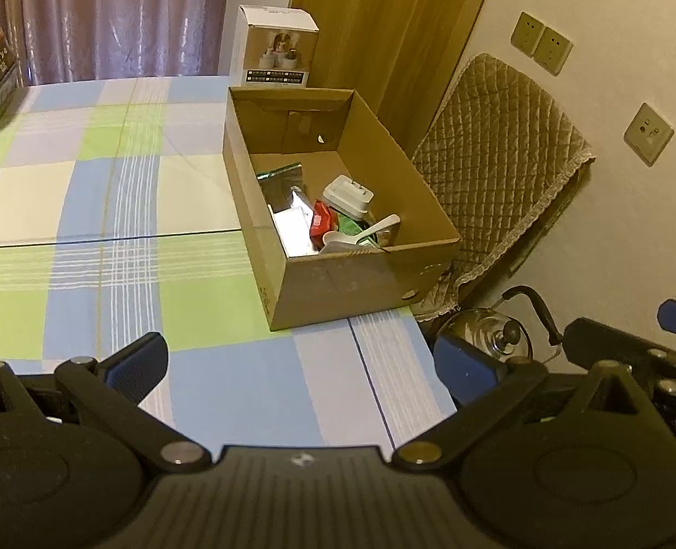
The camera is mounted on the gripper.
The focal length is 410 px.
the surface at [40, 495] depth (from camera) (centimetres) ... 4
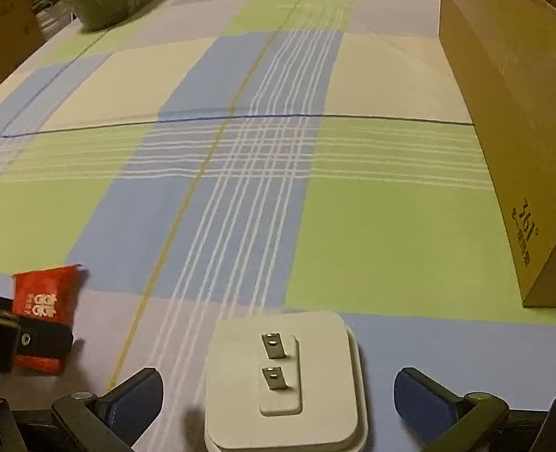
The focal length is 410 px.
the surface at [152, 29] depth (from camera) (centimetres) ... 52
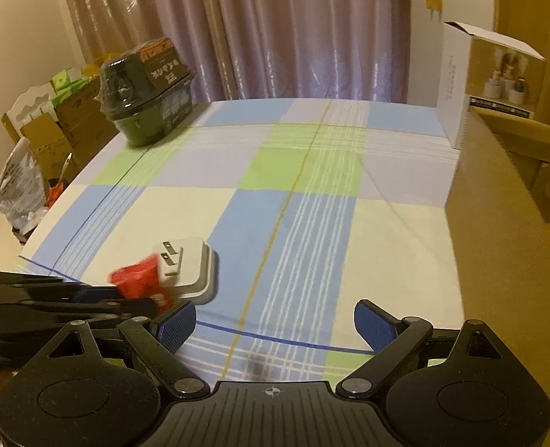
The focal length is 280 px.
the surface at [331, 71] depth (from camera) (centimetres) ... 122
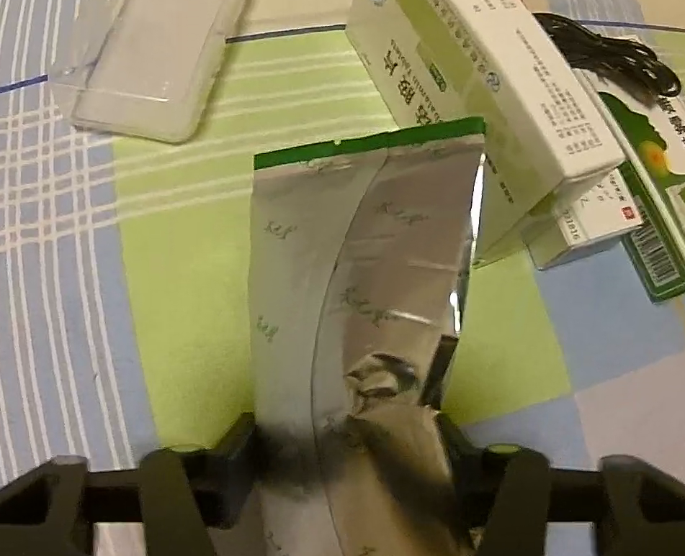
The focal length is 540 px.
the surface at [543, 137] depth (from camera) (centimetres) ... 13
